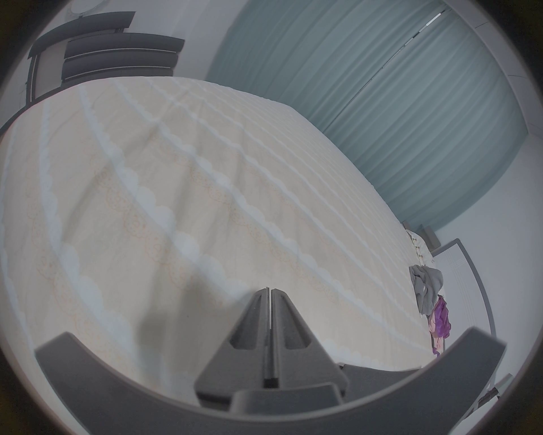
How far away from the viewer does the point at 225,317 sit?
92 mm

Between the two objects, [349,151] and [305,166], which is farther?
[349,151]

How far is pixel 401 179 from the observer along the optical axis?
1138 millimetres

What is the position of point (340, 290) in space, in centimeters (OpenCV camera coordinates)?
(9.2, 9.6, 17.1)

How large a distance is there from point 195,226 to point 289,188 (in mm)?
157

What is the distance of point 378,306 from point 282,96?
5.657 ft

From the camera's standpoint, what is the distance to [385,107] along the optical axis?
0.88m

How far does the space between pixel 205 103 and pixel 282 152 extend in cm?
20.7

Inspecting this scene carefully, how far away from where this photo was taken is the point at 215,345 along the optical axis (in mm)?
76

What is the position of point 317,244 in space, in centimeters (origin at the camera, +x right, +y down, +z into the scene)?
(6.4, 3.7, 19.4)

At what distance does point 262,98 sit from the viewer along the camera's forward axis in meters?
0.62

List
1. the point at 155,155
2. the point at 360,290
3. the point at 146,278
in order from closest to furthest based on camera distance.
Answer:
the point at 146,278 < the point at 155,155 < the point at 360,290

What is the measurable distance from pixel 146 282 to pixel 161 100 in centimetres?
29.6

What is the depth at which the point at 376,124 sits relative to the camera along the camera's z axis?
1.01 meters

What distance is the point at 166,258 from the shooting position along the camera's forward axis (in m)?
0.09

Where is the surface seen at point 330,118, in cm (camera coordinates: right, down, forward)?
(56.1, -92.8, 116.6)

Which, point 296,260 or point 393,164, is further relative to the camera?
point 393,164

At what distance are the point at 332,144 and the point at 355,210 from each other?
81.3 cm

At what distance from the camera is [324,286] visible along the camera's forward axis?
160mm

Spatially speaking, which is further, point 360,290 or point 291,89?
point 291,89

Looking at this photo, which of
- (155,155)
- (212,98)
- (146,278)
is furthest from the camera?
(212,98)

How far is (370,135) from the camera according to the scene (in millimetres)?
1085

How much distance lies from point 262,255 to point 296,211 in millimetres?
94
